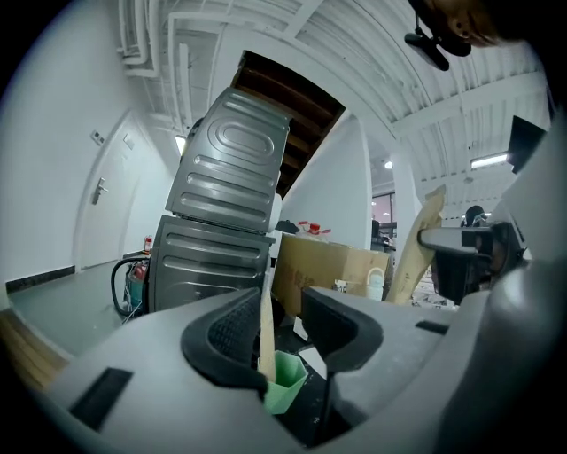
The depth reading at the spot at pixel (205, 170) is 516 mm.
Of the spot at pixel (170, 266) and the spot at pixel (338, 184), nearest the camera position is the spot at pixel (170, 266).
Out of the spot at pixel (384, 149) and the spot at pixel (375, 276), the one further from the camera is the spot at pixel (384, 149).
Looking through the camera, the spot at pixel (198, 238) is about 495 mm away.
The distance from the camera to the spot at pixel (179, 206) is 465 mm.
